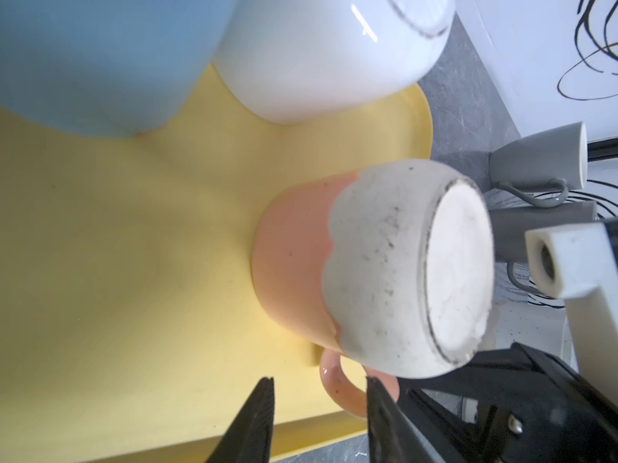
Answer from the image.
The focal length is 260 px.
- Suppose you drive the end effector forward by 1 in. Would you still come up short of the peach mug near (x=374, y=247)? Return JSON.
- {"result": false}
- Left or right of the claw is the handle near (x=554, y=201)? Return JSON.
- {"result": "right"}
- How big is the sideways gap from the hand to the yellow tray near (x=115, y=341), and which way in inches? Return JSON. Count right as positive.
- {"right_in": -3}
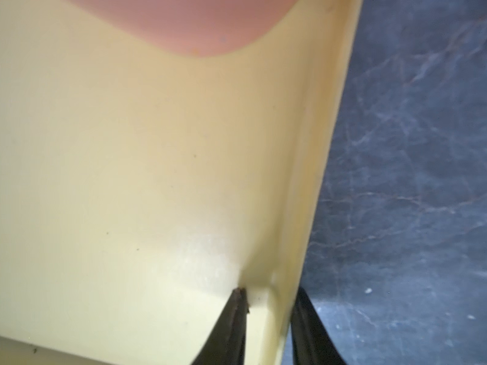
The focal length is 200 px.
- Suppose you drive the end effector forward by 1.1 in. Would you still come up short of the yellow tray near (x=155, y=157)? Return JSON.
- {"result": false}
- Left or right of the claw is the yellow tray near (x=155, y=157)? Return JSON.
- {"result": "left"}
